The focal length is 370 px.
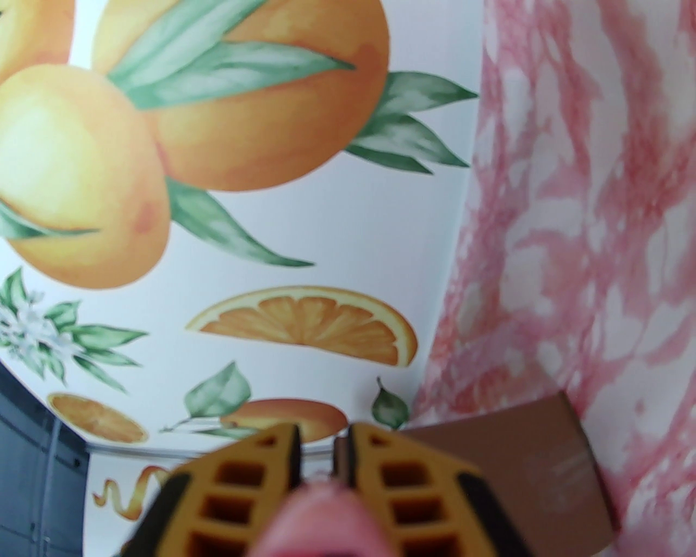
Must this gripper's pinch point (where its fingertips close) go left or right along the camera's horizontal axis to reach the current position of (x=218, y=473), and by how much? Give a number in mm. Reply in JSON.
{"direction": "left", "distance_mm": 24}

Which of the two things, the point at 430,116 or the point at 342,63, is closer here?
the point at 342,63

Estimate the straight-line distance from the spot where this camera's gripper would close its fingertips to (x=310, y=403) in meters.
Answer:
0.625

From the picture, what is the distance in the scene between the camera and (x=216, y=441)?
794 mm

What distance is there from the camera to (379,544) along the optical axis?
0.137ft

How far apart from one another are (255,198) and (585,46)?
32.3cm

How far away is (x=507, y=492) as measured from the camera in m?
0.155

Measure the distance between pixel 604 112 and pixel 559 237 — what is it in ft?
0.307

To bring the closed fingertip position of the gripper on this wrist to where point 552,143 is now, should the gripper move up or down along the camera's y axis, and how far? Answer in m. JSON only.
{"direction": "up", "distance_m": 0.126}

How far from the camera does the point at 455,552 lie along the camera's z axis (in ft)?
0.143

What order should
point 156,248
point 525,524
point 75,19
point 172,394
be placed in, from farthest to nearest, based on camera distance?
point 172,394
point 156,248
point 75,19
point 525,524

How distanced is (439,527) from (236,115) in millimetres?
325

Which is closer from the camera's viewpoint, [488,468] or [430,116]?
[488,468]

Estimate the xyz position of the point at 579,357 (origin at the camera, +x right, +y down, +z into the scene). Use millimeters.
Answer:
(165, 63, 184)

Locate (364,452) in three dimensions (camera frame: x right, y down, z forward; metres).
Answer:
(0.008, 0.042, 0.070)

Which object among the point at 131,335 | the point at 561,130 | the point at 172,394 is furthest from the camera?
the point at 172,394

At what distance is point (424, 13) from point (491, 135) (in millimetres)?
123

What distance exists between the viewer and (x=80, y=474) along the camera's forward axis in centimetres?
257.9

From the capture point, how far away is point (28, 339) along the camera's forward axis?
1.595ft

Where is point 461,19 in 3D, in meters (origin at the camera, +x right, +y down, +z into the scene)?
(0.121, -0.215, 0.248)

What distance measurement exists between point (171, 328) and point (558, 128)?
51.7cm

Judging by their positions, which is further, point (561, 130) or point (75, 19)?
point (75, 19)

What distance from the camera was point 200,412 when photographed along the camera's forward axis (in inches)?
26.52

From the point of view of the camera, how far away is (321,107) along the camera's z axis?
0.998 ft

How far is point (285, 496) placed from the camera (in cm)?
5.6

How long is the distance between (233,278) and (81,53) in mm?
317

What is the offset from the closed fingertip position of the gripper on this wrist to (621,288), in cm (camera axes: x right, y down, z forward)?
(15.9, -3.4, 5.4)
